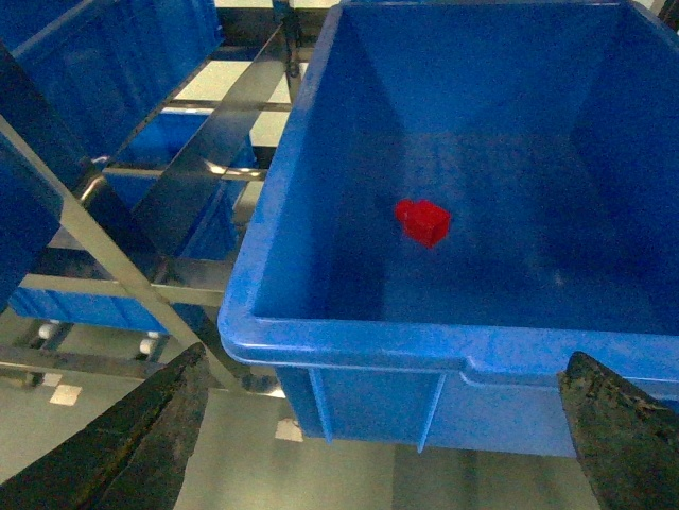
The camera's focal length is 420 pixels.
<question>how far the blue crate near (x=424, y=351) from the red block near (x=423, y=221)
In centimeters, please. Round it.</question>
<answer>approx. 28 centimeters</answer>
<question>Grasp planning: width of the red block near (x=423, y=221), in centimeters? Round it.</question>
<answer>approx. 5 centimeters</answer>
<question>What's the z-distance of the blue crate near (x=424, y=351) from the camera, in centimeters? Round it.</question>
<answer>approx. 19 centimeters</answer>
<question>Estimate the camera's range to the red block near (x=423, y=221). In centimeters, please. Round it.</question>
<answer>approx. 45 centimeters</answer>
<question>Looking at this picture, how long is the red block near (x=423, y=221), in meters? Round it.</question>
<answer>approx. 0.06 meters</answer>
